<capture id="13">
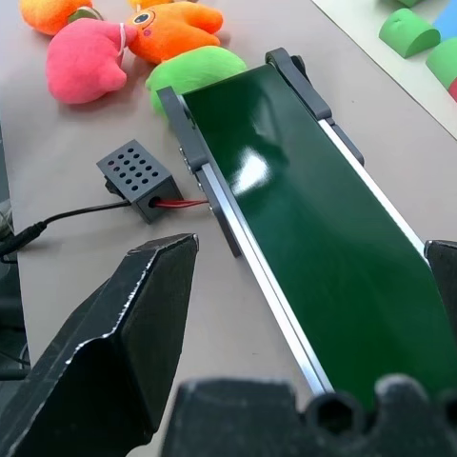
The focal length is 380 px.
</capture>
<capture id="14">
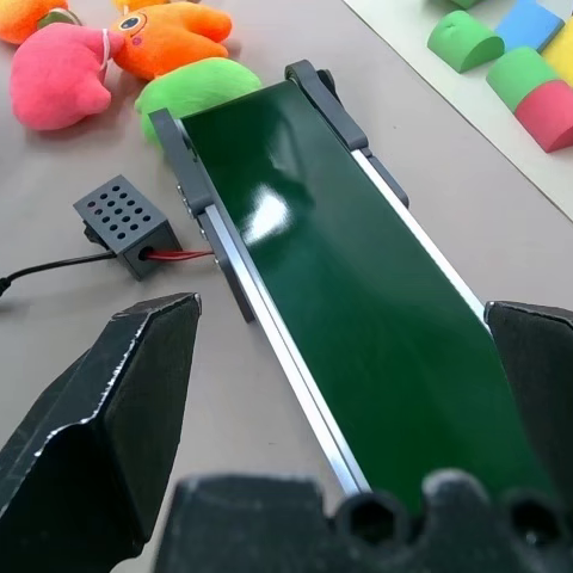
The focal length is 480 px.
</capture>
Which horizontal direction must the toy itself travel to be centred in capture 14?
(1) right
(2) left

(1) right

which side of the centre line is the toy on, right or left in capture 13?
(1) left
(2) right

(1) left

